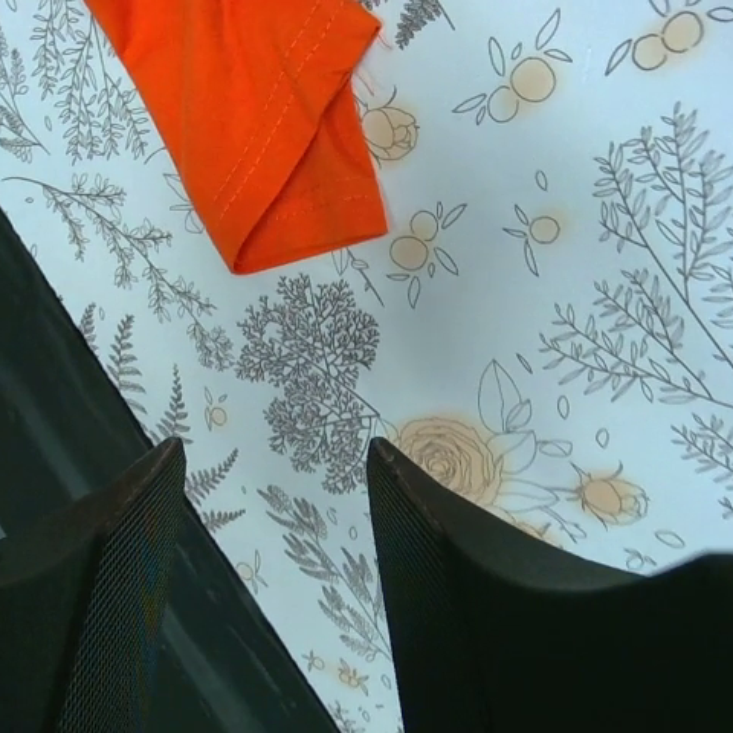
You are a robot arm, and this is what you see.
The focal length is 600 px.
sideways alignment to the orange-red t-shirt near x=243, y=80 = left by 0.011 meters
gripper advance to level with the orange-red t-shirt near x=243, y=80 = 0.121 meters
